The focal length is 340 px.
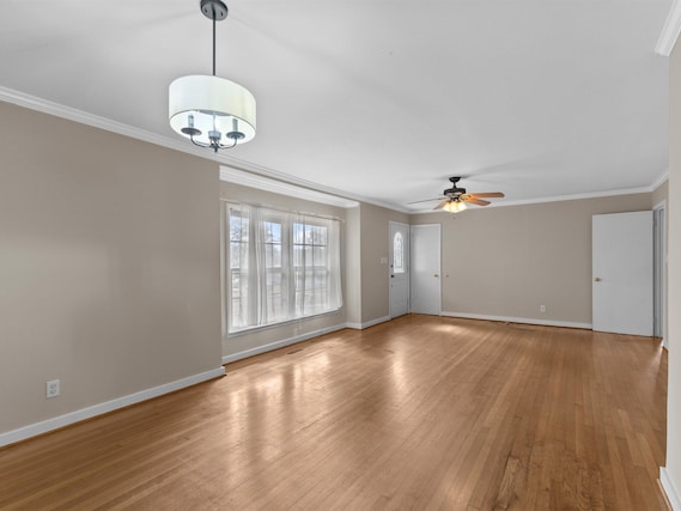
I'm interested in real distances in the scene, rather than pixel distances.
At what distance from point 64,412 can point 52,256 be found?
1255 millimetres

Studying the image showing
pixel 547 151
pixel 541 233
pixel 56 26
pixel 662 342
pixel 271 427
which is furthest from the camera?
pixel 541 233

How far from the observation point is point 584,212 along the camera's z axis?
6338 millimetres

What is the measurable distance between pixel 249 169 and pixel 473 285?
212 inches

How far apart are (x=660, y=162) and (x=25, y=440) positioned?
278 inches

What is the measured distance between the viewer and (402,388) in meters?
3.58

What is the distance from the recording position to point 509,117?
9.58 feet

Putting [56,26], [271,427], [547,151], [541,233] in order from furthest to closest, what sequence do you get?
[541,233] → [547,151] → [271,427] → [56,26]

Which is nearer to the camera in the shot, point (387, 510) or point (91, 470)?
point (387, 510)

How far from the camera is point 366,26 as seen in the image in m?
1.77

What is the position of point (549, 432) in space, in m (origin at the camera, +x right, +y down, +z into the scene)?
(1.62, 1.37, 2.69)

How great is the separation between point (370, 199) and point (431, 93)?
13.7 feet

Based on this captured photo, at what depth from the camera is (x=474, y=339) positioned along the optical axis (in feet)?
18.6

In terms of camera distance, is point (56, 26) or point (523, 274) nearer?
point (56, 26)

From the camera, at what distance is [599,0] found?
1.60 meters

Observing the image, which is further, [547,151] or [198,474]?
[547,151]

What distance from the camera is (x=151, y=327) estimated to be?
10.7 ft

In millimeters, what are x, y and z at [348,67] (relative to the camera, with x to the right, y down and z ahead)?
(50, -1174, 2140)

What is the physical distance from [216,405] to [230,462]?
977 millimetres

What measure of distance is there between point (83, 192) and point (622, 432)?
4.73m

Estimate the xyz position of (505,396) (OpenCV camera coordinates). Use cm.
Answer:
(161, 138, 338)

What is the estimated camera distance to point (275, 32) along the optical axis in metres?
1.80

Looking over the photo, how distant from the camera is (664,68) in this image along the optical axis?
2.18 metres
